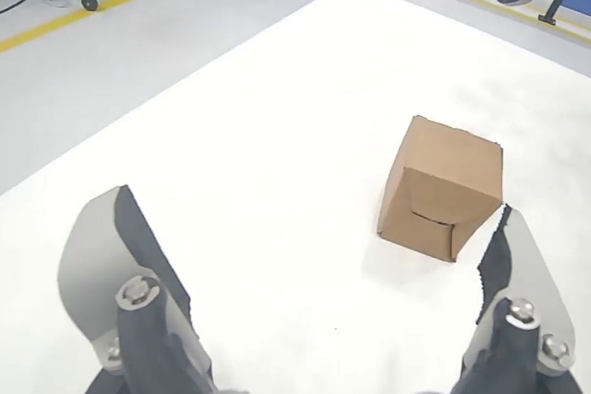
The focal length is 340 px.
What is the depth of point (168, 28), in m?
1.689
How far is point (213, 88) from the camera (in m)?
0.408
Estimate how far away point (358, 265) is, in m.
0.290
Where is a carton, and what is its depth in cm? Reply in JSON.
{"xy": [444, 188], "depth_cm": 25.8}
